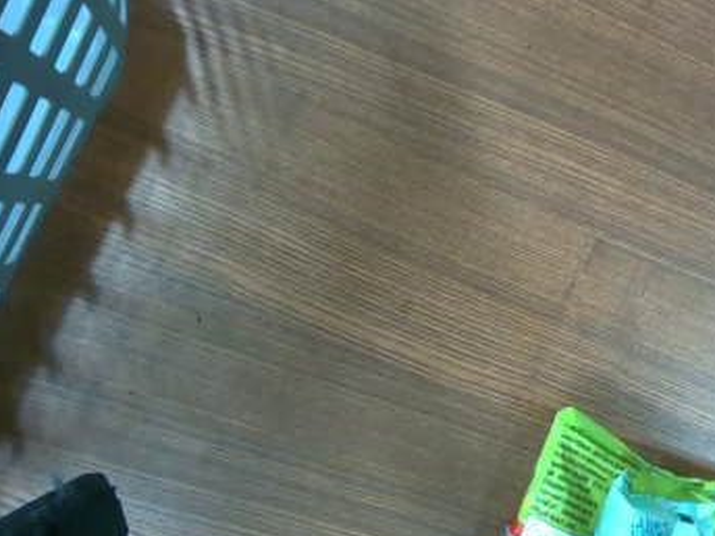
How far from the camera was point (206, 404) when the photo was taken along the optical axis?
0.34 metres

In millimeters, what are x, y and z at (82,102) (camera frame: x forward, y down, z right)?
(294, -67, -110)

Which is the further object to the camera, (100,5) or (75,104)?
(75,104)

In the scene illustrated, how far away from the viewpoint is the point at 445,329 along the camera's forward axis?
340 millimetres

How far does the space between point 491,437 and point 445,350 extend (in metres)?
0.05

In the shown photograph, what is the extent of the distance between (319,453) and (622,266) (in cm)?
18.3

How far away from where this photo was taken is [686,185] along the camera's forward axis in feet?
1.12

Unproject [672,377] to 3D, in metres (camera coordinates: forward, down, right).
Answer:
(0.345, 0.060, 0.171)

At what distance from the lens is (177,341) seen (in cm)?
33.6

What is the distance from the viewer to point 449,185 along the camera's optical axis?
0.34 m

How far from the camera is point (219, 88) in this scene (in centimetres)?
33.2

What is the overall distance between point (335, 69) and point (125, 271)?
0.14 metres

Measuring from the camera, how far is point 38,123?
0.857 feet

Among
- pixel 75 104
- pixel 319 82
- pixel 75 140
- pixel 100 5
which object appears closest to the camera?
pixel 100 5

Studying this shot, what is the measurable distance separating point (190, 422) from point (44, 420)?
0.210ft

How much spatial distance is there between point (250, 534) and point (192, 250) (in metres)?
0.14

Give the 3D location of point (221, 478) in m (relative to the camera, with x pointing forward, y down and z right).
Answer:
(0.338, 0.102, -0.064)

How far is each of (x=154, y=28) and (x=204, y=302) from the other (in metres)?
0.13

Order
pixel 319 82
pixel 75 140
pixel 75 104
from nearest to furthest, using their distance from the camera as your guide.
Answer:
pixel 75 104 → pixel 75 140 → pixel 319 82

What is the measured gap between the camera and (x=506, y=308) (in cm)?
34.0

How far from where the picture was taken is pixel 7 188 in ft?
0.87

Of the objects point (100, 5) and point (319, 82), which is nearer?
point (100, 5)

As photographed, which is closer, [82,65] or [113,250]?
[82,65]
